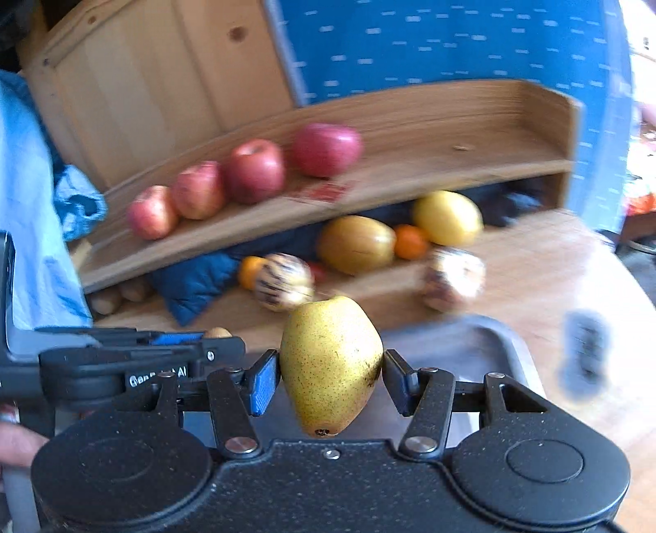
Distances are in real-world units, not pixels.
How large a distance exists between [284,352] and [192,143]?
12.75 inches

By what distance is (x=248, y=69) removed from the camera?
0.273 metres

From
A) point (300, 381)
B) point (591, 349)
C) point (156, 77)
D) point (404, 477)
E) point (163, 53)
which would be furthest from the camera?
point (156, 77)

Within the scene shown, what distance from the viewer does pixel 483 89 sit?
0.942ft

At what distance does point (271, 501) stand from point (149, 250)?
349 millimetres

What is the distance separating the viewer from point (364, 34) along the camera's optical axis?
246 mm

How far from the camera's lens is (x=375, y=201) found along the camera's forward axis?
0.277 meters

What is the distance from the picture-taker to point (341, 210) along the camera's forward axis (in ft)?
0.926

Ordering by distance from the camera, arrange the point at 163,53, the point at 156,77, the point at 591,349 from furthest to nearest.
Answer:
the point at 156,77
the point at 163,53
the point at 591,349

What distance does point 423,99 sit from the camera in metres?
0.299

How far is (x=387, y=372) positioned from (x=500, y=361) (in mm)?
128

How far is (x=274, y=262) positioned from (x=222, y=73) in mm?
231

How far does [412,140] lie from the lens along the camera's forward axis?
1.088ft

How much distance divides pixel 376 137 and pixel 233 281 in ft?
0.762

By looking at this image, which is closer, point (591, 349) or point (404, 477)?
point (404, 477)

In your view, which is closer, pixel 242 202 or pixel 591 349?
pixel 591 349

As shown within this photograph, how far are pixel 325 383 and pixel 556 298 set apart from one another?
22.8cm

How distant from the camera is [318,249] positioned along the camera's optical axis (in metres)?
0.299

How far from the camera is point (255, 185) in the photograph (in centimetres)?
28.6

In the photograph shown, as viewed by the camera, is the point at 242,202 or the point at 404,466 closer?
the point at 404,466

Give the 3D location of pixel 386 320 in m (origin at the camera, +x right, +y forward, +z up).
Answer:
(0.047, 0.258, -0.033)

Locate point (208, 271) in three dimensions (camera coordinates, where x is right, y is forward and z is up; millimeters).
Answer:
(-131, 308, 12)

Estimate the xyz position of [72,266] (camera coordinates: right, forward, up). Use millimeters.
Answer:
(-349, 304, 22)
